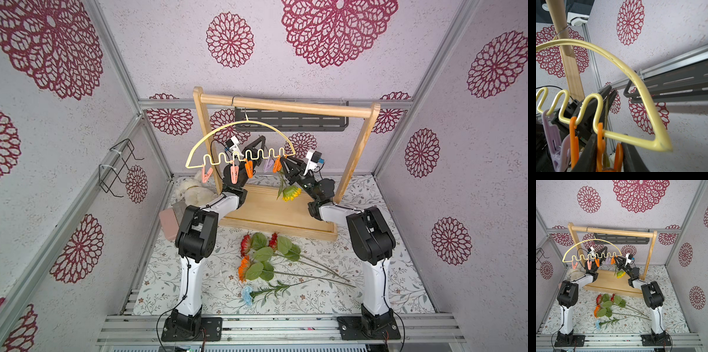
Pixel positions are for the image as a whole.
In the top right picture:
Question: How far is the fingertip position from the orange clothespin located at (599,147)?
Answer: Distance is 0.5 inches.

